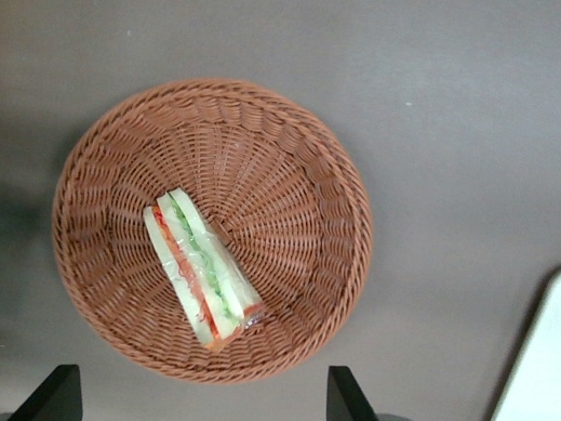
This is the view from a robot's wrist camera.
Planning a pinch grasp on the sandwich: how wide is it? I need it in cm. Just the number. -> 5.5
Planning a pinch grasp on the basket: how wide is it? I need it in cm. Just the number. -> 29.0
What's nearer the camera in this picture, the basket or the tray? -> basket
